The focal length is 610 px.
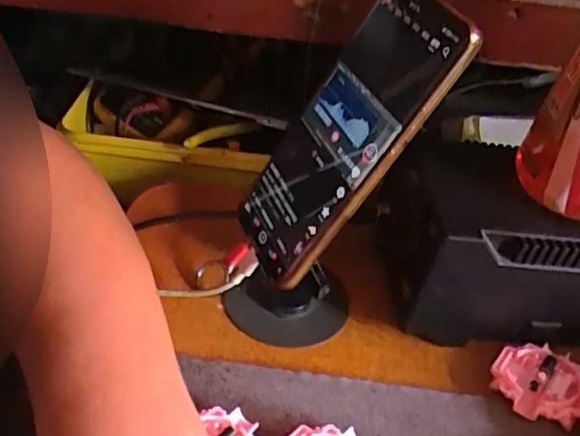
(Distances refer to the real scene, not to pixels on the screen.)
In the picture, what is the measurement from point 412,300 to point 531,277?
68 millimetres

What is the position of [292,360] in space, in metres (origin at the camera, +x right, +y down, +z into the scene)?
(0.001, 0.086, 0.365)

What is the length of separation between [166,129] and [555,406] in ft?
1.28

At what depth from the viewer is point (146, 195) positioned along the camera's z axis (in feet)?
1.57

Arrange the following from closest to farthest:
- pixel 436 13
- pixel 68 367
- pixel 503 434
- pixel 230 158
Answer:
pixel 68 367 < pixel 436 13 < pixel 503 434 < pixel 230 158

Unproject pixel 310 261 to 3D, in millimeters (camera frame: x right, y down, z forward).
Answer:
(10, 23, 324)

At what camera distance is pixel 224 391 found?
1.113ft

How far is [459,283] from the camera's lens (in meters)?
0.35

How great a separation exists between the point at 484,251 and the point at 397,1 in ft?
0.46

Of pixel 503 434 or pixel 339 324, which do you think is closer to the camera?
pixel 503 434

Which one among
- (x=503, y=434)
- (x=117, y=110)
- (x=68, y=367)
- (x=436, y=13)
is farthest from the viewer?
(x=117, y=110)

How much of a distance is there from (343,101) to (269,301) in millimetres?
143

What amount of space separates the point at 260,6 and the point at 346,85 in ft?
0.39

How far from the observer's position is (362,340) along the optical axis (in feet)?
1.27

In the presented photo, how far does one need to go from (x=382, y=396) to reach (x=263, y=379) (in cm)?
6.9

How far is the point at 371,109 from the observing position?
0.31 meters

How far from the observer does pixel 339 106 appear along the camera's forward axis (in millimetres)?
330

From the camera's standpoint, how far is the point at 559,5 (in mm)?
404

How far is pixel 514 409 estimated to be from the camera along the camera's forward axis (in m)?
0.35

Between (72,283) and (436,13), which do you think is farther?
(436,13)

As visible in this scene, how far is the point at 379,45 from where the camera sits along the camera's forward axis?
1.554ft

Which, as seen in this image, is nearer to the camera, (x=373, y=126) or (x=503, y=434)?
(x=373, y=126)

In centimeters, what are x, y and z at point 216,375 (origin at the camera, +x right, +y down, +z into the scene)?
(-4.3, 9.1, 34.8)
